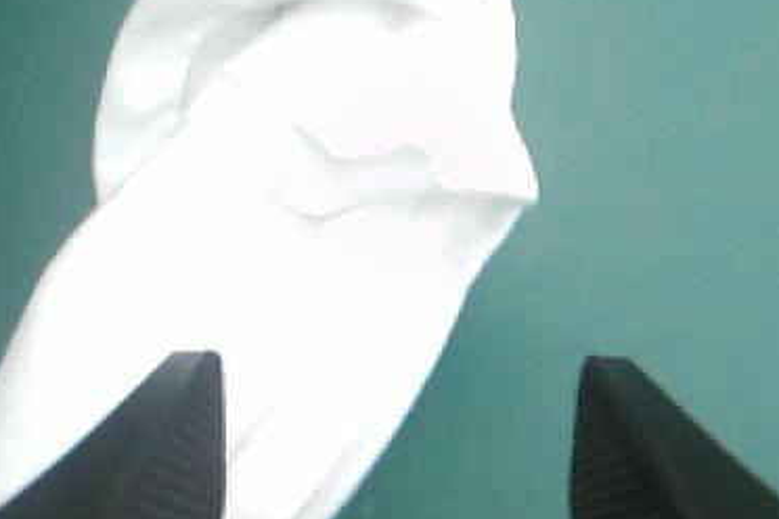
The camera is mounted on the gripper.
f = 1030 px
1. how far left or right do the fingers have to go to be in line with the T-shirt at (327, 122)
1.5 cm left
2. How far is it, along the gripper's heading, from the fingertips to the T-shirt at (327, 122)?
10.2 cm
